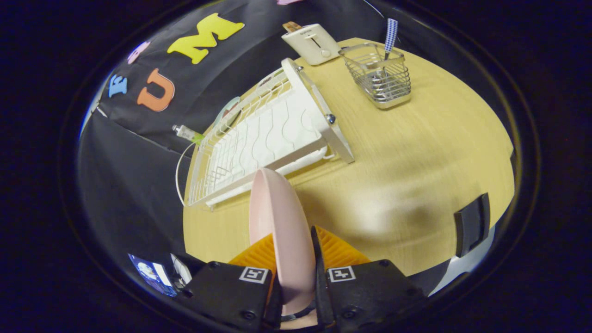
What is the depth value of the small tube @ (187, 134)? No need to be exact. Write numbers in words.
Five hundred two millimetres
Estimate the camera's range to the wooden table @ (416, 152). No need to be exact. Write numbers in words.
One hundred fifty-one millimetres
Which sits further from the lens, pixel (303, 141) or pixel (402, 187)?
Pixel (303, 141)
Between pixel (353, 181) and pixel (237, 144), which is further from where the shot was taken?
Pixel (237, 144)
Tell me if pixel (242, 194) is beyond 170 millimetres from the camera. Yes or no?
Yes
